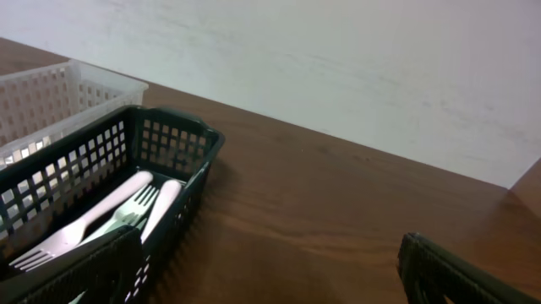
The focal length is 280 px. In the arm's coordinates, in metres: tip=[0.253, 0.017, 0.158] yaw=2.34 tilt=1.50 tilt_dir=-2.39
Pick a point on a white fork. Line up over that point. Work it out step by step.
White fork: pixel (66, 237)
Spot straight below the gripper: below the picture
Offset right in the picture ~ -0.157 m
Offset up in the picture ~ 0.113 m
Picture right, in the arm's axes = (cos(yaw), sin(yaw)) = (cos(2.34), sin(2.34)) = (-0.696, 0.718)
Picture up, in the arm's axes = (-sin(yaw), cos(yaw)) = (-0.718, -0.696)
Move = offset right * picture right + offset up * picture up = -0.157 * (-0.696, 0.718) + 0.113 * (-0.718, -0.696) = (0.028, -0.191) m
New position = tip + move = (0.253, 0.017) + (0.028, -0.191) = (0.281, -0.174) m
Length of the move = sqrt(0.028**2 + (-0.191)**2) = 0.193 m
Lined up before moving (within 0.02 m)? 0.193 >= 0.02, so no
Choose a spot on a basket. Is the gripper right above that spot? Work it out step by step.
Basket: pixel (57, 96)
Spot straight below the gripper: below the picture
Offset right in the picture ~ -0.269 m
Offset up in the picture ~ 0.286 m
Picture right, in the arm's axes = (cos(yaw), sin(yaw)) = (cos(2.34), sin(2.34)) = (-0.696, 0.718)
Picture up, in the arm's axes = (-sin(yaw), cos(yaw)) = (-0.718, -0.696)
Move = offset right * picture right + offset up * picture up = -0.269 * (-0.696, 0.718) + 0.286 * (-0.718, -0.696) = (-0.018, -0.392) m
New position = tip + move = (0.253, 0.017) + (-0.018, -0.392) = (0.235, -0.375) m
Length of the move = sqrt((-0.018)**2 + (-0.392)**2) = 0.392 m
Lined up (within 0.02 m)? 0.392 >= 0.02, so no
